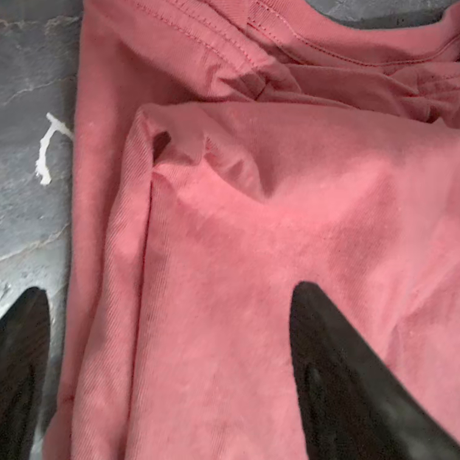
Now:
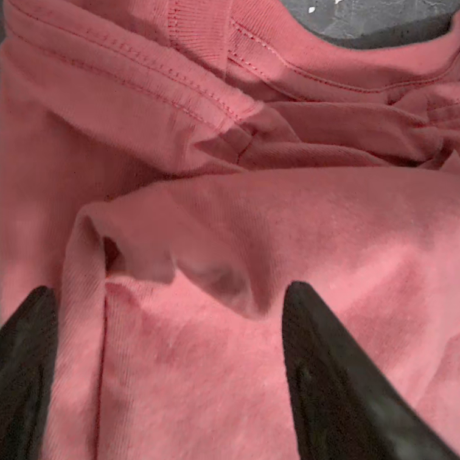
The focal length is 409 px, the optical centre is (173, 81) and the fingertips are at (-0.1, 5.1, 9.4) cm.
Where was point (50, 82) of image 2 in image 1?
[121, 19]
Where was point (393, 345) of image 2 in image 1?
[374, 251]
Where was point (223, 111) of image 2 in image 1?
[243, 57]
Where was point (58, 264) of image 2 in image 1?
[116, 161]
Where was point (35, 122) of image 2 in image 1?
[109, 49]
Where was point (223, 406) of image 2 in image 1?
[236, 285]
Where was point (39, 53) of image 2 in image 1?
out of view
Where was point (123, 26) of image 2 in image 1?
out of view
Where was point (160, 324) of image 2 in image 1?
[190, 212]
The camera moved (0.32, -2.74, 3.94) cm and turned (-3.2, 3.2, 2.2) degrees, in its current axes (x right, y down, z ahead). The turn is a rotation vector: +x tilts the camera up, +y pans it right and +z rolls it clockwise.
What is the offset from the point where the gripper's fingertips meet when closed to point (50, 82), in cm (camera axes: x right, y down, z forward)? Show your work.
Match in image 1: (121, 19)
Lens distortion: small, but non-square pixels can throw off triangulation
Estimated depth ≈ 10.5 cm
Right of the camera = (x − centre x) × depth / focal length = (50 − 173) × 10.5 / 409 = -3.2 cm
Down from the camera = (y − centre y) × depth / focal length = (82 − 81) × 10.5 / 409 = 0.0 cm
From the fingertips = (right, down, depth) − fingertips = (-3.2, 0.0, 10.5) − (-0.1, 5.1, 9.4) = (-3.1, -5.1, 1.1) cm
Between the fingers? no
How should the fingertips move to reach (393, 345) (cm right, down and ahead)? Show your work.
Match in image 1: (374, 251)
Lens distortion: small
With the camera's turn undone = (374, 251) rotated by (3.2, -3.2, -2.2) degrees = (348, 214)
Disparity in y = 214 − 345 = -131 px
Pixels from centre = 214 − 81 = 133 px
Depth = (focal length × move down − pixels from centre × move ahead) / disparity = (409 × (-2.74) − 133 × 3.94) / (-131) = (-1120.66 − 524.02) / (-131) = -1644.68 / (-131) = 12.6 cm
Right of the camera ≈ 6.8 cm
Down from the camera ≈ 7.7 cm
From the fingertips = (right, down, depth) − fingertips = (6.8, 7.7, 12.6) − (-0.1, 5.1, 9.4) = (6.9, 2.6, 3.2) cm
Between the fingers? no
